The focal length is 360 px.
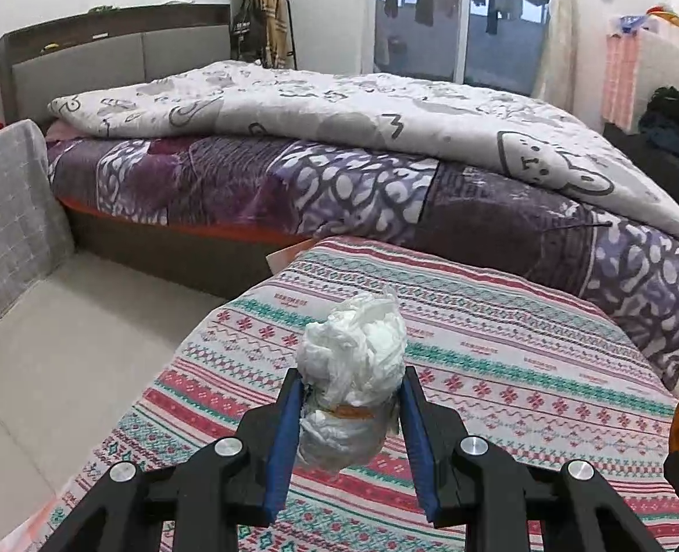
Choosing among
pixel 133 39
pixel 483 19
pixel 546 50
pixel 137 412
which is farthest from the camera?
pixel 483 19

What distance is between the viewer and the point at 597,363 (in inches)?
12.94

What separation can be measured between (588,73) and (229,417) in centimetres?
259.7

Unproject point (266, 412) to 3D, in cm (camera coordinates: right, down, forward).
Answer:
(-2.0, 3.7, 9.0)

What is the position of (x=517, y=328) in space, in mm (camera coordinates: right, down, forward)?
(203, 59, 370)

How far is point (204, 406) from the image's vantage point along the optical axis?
0.300 m

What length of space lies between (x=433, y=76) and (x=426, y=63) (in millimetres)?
108

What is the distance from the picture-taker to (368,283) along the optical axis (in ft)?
1.445

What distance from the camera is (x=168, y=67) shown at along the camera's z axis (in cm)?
153.0

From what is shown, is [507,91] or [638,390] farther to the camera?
[507,91]

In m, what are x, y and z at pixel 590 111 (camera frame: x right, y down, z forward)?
(1.642, -1.115, 1.757)

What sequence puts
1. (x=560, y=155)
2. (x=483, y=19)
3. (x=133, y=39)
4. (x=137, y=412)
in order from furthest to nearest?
(x=483, y=19)
(x=133, y=39)
(x=560, y=155)
(x=137, y=412)

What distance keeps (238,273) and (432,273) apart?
1.411 feet

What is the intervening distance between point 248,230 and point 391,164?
268 millimetres

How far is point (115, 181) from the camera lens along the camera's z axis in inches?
28.96

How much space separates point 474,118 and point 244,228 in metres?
0.463

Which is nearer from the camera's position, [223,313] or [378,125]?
[223,313]

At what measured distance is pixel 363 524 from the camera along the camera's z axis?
21.8 centimetres

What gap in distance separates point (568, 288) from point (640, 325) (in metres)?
0.151

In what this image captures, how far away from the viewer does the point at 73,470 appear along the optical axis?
445mm

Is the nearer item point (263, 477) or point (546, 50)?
point (263, 477)

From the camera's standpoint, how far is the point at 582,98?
5.687 ft

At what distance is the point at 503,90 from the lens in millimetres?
2071
